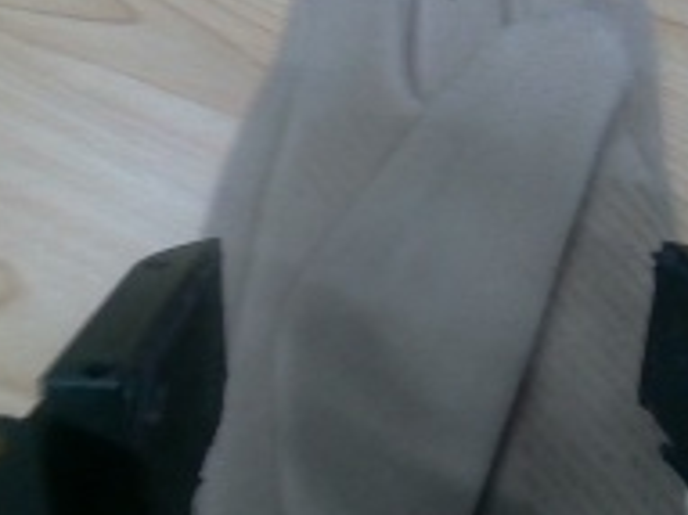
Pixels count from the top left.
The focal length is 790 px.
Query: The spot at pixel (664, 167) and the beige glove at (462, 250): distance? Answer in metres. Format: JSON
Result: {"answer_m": 0.050}
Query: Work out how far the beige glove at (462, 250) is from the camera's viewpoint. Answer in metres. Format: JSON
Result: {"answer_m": 0.126}
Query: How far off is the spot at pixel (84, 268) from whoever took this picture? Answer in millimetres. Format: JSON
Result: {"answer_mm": 144}
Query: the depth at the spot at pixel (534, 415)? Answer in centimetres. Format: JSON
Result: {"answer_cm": 10.1}
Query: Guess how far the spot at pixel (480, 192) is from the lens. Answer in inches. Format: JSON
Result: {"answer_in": 5.1}
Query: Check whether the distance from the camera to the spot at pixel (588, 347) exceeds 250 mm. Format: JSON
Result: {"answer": false}
